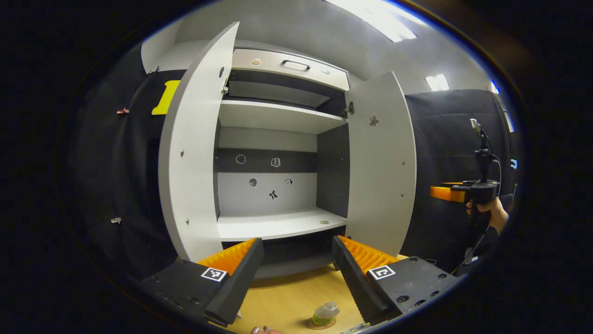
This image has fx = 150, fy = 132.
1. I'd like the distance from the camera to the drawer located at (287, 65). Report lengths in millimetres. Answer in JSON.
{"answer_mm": 430}
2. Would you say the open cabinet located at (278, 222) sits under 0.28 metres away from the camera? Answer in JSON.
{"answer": false}
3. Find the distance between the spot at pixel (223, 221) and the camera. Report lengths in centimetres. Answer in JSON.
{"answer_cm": 49.7}
